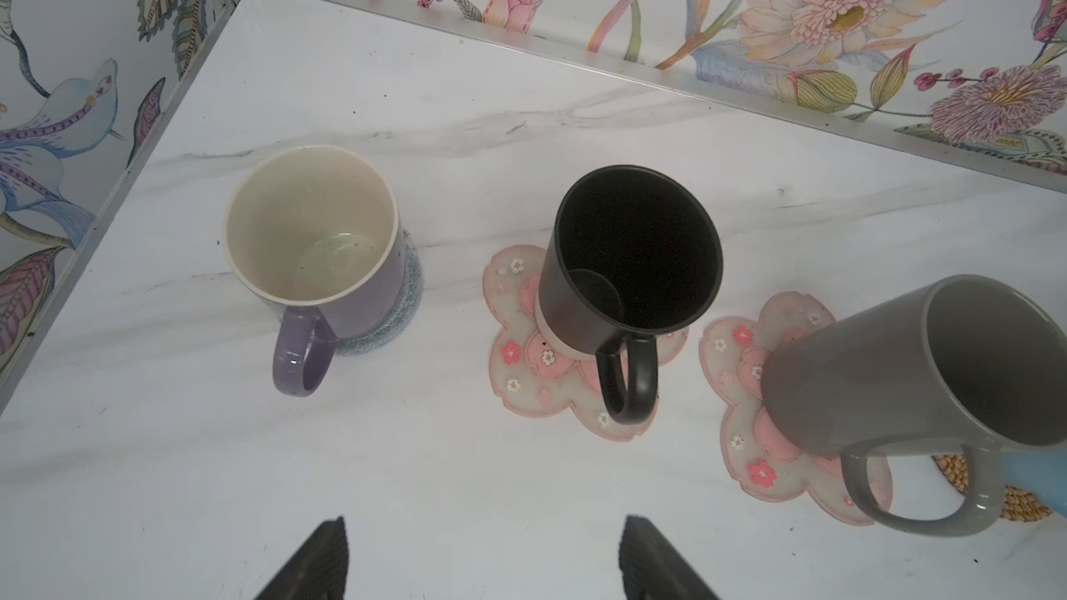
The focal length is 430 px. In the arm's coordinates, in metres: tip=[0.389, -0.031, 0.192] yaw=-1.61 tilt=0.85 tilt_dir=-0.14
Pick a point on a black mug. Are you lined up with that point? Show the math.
Black mug: at (632, 255)
Going straight down, the gripper lands at: (456, 506)
Error right in the picture ≈ 0.109 m
Error up in the picture ≈ 0.139 m
Picture right, in the arm's axes = (cos(yaw), sin(yaw)) = (cos(-1.61), sin(-1.61)) = (-0.039, -0.999)
Picture up, in the arm's axes = (-sin(yaw), cos(yaw)) = (0.999, -0.039)
Move = error right × picture right + error up × picture up = 0.109 × (-0.039, -0.999) + 0.139 × (0.999, -0.039) = (0.135, -0.114) m
Goal = tip + move = (0.389, -0.031) + (0.135, -0.114) = (0.524, -0.145) m
Length of the move = √(0.135² + (-0.114)²) = 0.177 m
Lined up (within 0.02 m)? 0.177 ≥ 0.02, so no
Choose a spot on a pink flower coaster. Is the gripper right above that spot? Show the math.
Pink flower coaster: at (515, 356)
Going straight down, the gripper lands at: (456, 506)
Error right in the picture ≈ 0.040 m
Error up in the picture ≈ 0.089 m
Picture right, in the arm's axes = (cos(yaw), sin(yaw)) = (cos(-1.61), sin(-1.61)) = (-0.039, -0.999)
Picture up, in the arm's axes = (-sin(yaw), cos(yaw)) = (0.999, -0.039)
Move = error right × picture right + error up × picture up = 0.040 × (-0.039, -0.999) + 0.089 × (0.999, -0.039) = (0.087, -0.043) m
Goal = tip + move = (0.389, -0.031) + (0.087, -0.043) = (0.476, -0.074) m
Length of the move = √(0.087² + (-0.043)²) = 0.097 m
Lined up (within 0.02 m)? 0.097 ≥ 0.02, so no
